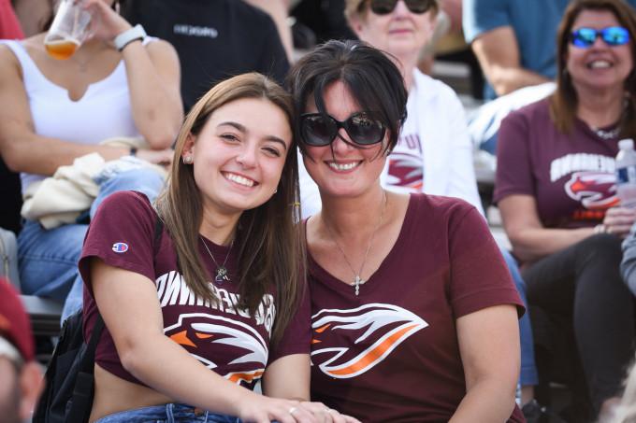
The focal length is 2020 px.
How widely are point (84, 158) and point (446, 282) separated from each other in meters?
2.02

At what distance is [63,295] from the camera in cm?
707

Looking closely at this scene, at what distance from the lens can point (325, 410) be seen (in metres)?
4.64

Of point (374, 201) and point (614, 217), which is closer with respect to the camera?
point (374, 201)

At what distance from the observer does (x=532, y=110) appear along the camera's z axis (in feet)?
29.0

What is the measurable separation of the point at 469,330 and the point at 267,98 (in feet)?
2.81

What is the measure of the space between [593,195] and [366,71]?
120 inches

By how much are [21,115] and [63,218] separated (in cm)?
51

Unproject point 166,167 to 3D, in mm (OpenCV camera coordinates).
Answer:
(-561, -163, 7500)

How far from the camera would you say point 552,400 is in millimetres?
7898

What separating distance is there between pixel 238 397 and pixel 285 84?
1489 mm

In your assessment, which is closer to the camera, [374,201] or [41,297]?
[374,201]

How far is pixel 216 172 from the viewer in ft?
17.6

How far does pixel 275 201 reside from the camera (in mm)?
5730

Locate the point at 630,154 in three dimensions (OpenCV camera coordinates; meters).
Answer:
(1.28, -0.23, 8.23)

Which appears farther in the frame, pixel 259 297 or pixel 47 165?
pixel 47 165

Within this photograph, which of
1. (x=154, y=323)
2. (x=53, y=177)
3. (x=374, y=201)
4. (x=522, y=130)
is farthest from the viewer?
(x=522, y=130)

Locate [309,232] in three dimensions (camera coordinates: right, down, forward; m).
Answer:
(-0.03, 0.06, 5.95)

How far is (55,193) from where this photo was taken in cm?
697

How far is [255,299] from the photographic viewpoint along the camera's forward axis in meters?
5.26

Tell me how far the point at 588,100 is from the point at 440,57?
5979mm

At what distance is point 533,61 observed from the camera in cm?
1073

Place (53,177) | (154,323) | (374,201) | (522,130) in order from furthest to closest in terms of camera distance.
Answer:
(522,130)
(53,177)
(374,201)
(154,323)
